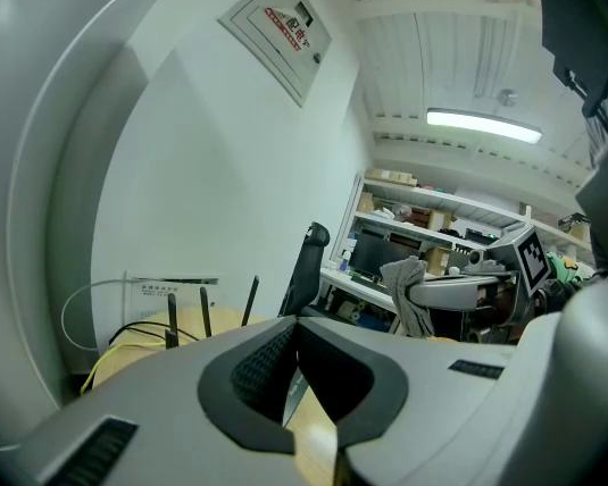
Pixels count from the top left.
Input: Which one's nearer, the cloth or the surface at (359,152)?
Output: The cloth
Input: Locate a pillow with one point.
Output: I can't see the pillow here.
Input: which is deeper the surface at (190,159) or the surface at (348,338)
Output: The surface at (190,159)
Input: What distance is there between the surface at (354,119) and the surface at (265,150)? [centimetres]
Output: 156.1 cm
